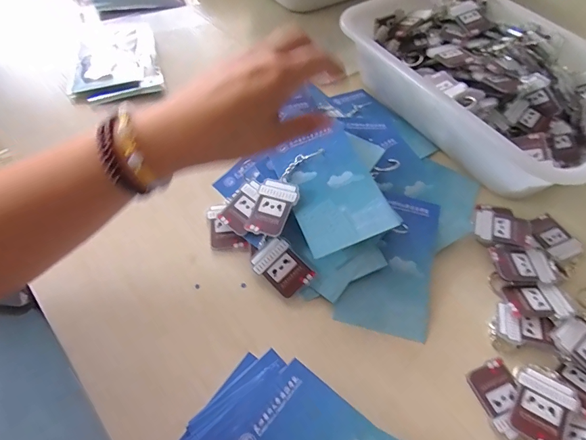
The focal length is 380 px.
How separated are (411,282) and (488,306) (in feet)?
0.24

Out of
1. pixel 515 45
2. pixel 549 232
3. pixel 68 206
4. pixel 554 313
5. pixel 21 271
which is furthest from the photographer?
pixel 515 45

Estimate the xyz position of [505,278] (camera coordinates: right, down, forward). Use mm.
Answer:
(196, 54, 352)

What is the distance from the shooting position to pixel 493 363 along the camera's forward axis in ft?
1.02

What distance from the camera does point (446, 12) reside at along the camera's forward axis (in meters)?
0.51

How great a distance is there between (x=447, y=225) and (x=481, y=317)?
88 millimetres

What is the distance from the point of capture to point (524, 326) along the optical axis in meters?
0.32

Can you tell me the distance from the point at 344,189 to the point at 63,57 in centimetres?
73.0

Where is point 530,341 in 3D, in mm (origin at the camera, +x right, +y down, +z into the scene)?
(196, 100, 317)

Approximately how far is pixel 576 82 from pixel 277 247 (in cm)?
43.3

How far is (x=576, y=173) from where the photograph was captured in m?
0.35

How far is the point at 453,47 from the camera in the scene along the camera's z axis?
47.6cm

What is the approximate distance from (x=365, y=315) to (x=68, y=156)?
0.25 meters

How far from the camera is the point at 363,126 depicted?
0.43 metres

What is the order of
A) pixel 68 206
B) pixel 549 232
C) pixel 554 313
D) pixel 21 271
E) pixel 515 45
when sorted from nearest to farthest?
pixel 68 206, pixel 21 271, pixel 554 313, pixel 549 232, pixel 515 45

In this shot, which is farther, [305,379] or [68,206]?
[305,379]

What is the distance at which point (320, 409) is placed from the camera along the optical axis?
10.57 inches

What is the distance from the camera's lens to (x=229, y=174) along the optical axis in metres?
0.41

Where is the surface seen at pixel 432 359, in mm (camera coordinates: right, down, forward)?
(113, 113, 311)

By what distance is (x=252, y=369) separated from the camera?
29.5cm

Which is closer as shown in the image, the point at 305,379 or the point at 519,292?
the point at 305,379

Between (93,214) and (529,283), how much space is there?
0.37m
